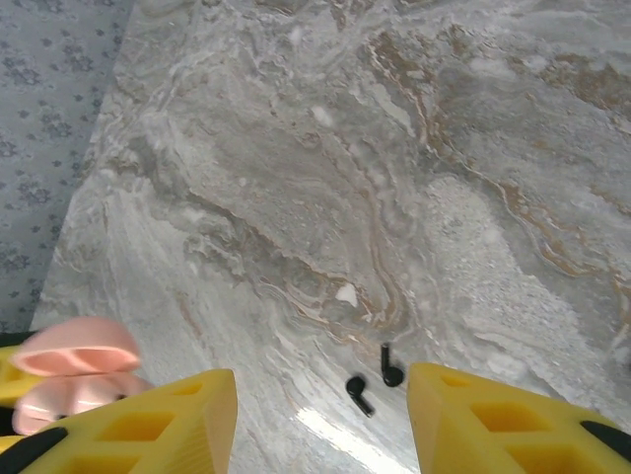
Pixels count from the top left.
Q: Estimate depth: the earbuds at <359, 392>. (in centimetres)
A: Approximately 31.5cm.
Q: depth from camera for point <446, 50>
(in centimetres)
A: Around 33.0cm.
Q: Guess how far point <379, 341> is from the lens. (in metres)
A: 0.319m.
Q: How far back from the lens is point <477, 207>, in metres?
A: Its depth is about 0.295m.
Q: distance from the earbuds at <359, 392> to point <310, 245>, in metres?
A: My estimate is 0.138m.
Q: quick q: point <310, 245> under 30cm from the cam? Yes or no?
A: No.
